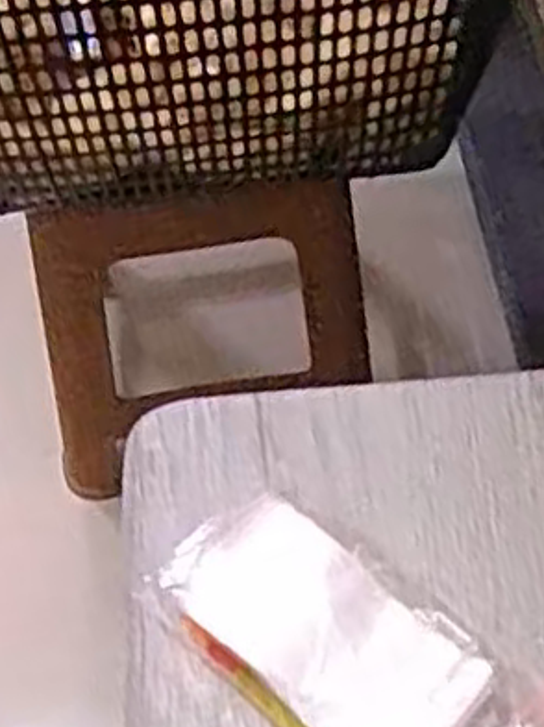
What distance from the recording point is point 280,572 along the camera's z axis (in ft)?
1.615

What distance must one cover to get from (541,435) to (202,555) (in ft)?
0.533

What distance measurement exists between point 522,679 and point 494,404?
127 millimetres

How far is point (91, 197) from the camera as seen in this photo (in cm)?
96.2

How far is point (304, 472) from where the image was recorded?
53.0 cm

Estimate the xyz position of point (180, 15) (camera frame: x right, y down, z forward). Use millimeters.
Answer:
(-59, -226, 745)

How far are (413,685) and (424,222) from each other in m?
1.228

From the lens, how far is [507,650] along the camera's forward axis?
484 mm

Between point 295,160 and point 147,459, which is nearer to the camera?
point 147,459

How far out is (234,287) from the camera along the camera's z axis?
1613 millimetres

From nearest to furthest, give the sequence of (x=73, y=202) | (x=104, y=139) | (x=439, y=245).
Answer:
(x=104, y=139) → (x=73, y=202) → (x=439, y=245)

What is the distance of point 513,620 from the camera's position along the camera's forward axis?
19.36 inches

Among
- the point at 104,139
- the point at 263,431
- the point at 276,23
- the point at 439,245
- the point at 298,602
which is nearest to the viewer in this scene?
the point at 298,602

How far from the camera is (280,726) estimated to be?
470 millimetres

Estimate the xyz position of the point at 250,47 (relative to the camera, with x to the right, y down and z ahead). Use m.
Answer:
(-0.014, -0.214, 0.778)

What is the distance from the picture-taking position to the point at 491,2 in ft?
2.598

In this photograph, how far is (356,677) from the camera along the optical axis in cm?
47.0

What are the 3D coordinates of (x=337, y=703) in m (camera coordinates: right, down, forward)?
(0.025, 0.129, 0.466)

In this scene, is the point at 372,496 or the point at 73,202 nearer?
the point at 372,496

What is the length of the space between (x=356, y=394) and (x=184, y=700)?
0.526 ft

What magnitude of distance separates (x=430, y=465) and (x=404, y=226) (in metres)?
1.137

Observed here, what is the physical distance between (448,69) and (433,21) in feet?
0.215

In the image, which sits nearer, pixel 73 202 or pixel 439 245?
pixel 73 202
